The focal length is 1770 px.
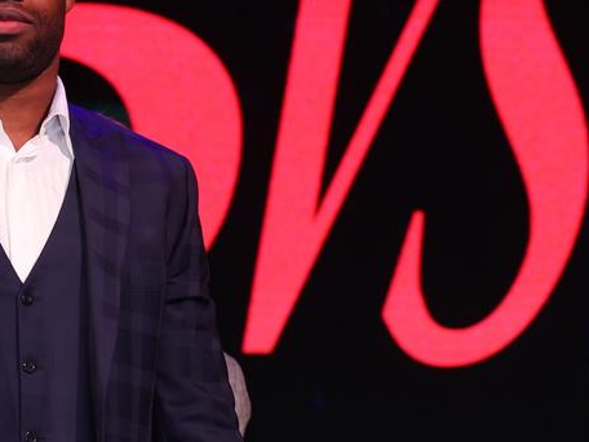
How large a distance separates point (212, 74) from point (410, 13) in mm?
548

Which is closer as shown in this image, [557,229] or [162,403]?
[162,403]

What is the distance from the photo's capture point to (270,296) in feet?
15.3

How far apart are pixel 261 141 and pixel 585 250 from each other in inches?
35.4

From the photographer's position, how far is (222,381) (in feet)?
7.84

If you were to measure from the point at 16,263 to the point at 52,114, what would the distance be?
26cm

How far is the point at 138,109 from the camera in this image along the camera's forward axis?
15.6ft

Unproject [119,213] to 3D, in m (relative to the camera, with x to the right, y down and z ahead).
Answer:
(-0.22, -0.01, 2.30)

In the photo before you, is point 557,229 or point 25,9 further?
point 557,229

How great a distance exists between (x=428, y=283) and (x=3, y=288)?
2527 mm

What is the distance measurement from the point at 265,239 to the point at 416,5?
29.0 inches

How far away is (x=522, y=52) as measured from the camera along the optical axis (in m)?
4.65

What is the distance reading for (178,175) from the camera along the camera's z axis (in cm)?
245

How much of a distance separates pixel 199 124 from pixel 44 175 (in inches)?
94.4

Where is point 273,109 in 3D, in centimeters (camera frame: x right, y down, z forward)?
(-6, -29, 472)

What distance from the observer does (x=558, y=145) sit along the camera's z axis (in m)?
4.61

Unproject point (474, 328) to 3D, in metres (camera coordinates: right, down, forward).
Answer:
(0.47, 0.28, 4.58)

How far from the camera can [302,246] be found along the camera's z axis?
4.67 m

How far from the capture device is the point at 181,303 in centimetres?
238

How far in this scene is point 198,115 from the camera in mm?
4737
